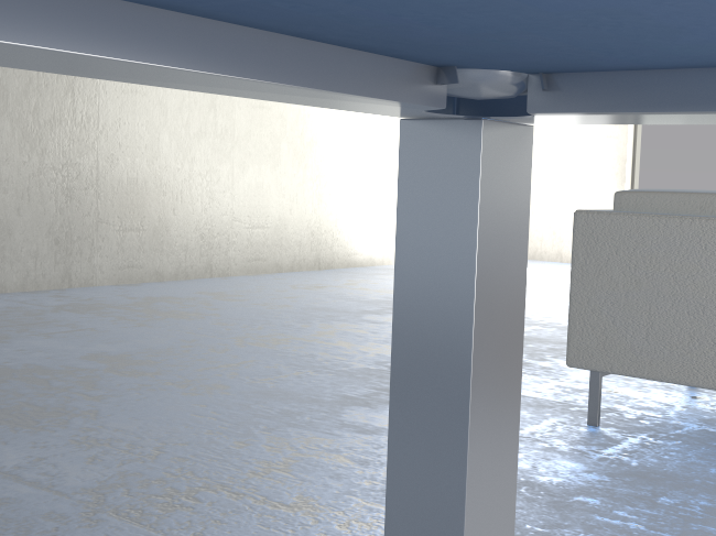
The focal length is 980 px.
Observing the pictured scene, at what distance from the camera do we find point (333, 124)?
695 cm

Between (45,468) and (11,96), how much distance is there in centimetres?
335

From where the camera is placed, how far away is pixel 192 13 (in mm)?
635

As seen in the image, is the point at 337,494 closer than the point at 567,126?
Yes

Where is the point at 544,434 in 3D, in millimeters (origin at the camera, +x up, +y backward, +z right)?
(-440, -2559, 494)

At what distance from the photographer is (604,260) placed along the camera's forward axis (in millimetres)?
2590

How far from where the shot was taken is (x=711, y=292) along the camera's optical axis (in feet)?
7.89

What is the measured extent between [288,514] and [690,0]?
1.57 metres

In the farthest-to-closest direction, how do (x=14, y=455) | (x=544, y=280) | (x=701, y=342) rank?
(x=544, y=280)
(x=701, y=342)
(x=14, y=455)

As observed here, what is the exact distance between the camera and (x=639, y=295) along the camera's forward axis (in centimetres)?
253

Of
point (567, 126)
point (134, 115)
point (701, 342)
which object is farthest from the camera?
point (567, 126)

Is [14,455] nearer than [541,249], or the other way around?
[14,455]

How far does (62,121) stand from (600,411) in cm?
357

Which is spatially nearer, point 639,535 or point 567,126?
point 639,535

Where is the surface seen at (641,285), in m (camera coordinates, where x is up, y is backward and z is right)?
(-0.05, -2.52, 0.75)

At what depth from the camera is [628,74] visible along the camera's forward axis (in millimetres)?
812

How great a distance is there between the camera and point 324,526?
1848mm

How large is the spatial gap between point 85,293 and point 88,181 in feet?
2.14

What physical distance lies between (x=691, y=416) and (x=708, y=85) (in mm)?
2219

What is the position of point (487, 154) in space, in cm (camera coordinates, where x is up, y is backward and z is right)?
(11, -96, 13)

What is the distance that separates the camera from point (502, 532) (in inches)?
41.1

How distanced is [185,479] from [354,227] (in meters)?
5.17

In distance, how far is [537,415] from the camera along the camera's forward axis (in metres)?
2.77
